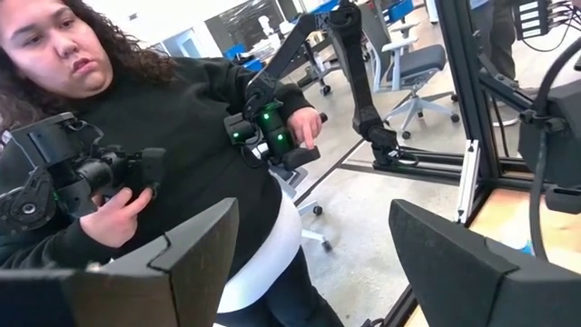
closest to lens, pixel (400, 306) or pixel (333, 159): Pixel (400, 306)
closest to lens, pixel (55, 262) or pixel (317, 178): Pixel (55, 262)
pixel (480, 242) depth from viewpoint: 0.071 m
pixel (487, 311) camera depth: 0.061 m
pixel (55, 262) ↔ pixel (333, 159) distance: 2.512 m
